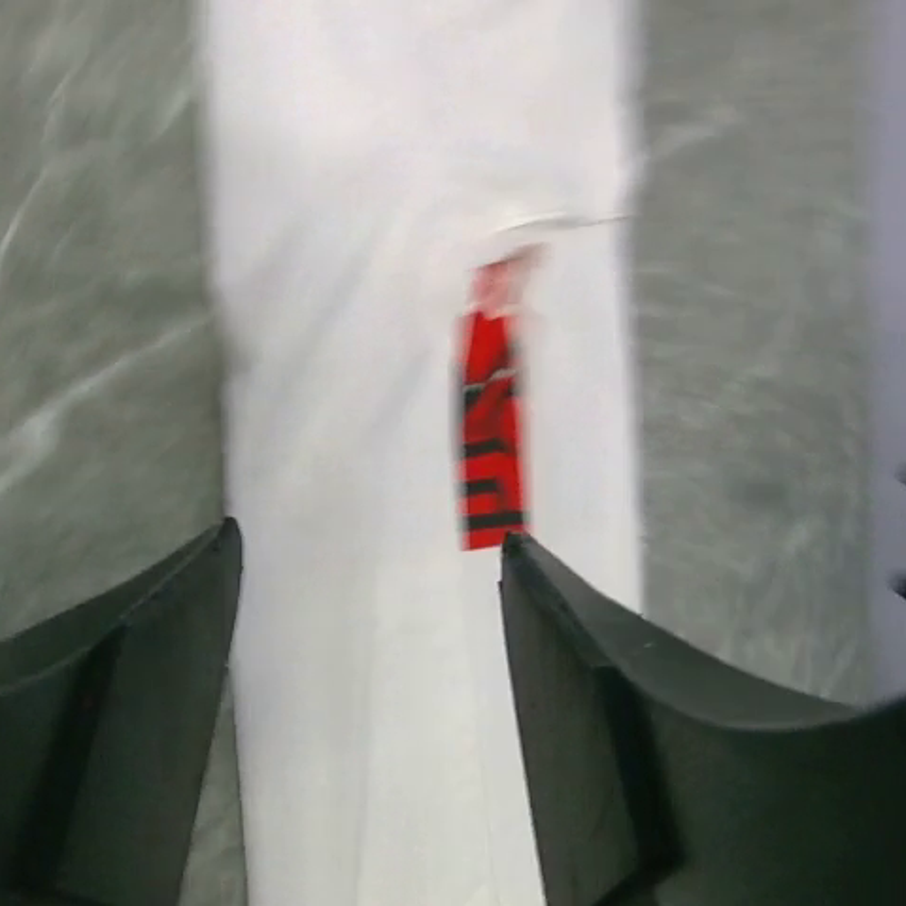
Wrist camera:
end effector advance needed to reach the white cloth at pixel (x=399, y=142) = 26 cm
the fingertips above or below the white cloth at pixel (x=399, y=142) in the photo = below
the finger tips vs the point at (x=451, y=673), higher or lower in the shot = higher
